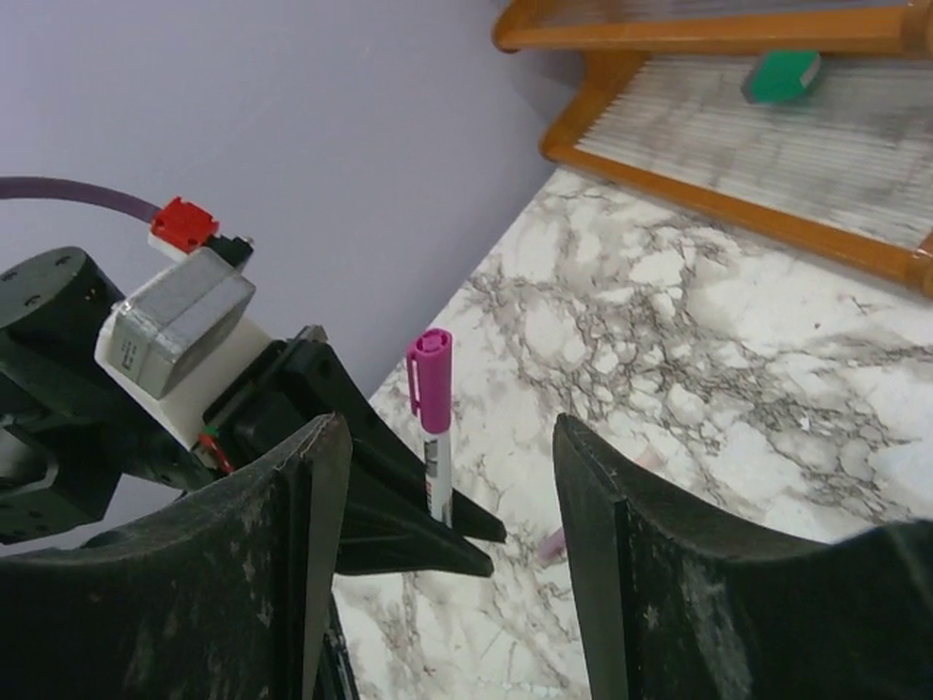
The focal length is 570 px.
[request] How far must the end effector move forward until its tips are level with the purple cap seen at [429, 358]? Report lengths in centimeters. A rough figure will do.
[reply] About 3 centimeters along the axis.
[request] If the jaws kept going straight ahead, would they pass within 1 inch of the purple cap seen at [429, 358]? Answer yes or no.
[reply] yes
